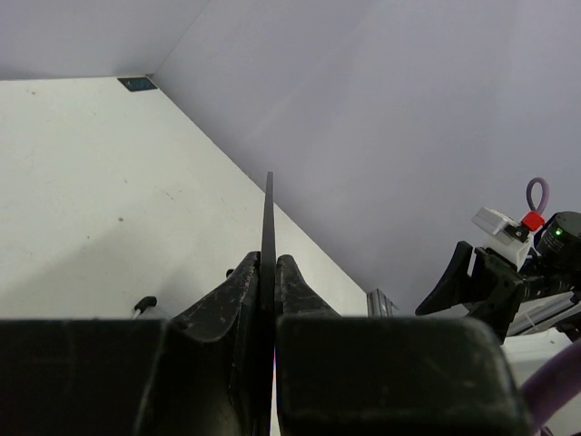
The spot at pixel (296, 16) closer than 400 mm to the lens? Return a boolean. false
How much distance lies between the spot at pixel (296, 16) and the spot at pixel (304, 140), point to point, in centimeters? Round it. 24 cm
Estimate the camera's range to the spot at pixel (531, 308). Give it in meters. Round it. 0.86 m
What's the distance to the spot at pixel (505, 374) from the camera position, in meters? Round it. 0.03 m
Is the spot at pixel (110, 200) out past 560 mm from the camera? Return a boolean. false
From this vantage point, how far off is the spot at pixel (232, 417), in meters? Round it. 0.07 m
